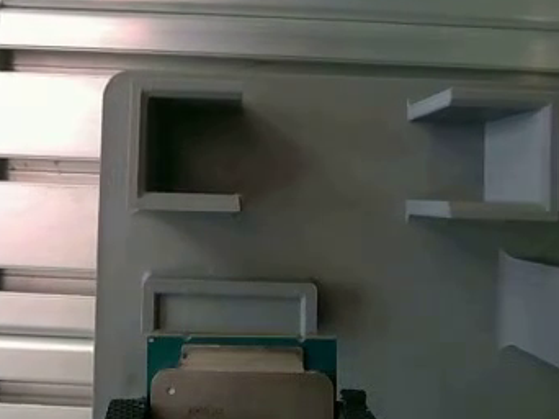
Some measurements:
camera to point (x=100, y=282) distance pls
Approximately 222 millimeters.
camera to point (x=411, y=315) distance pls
Approximately 236 millimeters.
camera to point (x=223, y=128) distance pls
Approximately 226 millimeters.
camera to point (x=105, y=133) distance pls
Approximately 223 millimeters.
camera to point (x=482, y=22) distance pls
Approximately 243 millimeters.
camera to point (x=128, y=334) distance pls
Approximately 224 millimeters.
